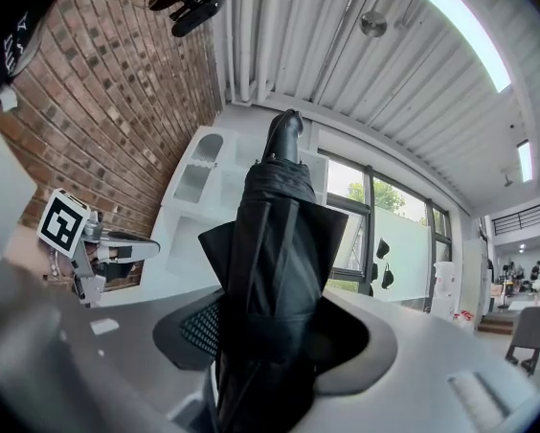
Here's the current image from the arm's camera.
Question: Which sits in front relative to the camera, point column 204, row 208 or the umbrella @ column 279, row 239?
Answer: the umbrella @ column 279, row 239

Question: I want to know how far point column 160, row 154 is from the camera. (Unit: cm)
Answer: 75.6 cm

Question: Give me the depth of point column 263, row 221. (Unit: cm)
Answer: 8.2 cm

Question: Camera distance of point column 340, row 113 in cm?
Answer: 142.4 cm

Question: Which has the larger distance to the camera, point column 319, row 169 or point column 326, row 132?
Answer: point column 326, row 132

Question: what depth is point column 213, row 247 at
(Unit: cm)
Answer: 9.3 cm

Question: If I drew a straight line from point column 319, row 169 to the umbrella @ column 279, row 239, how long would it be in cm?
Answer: 109.9 cm

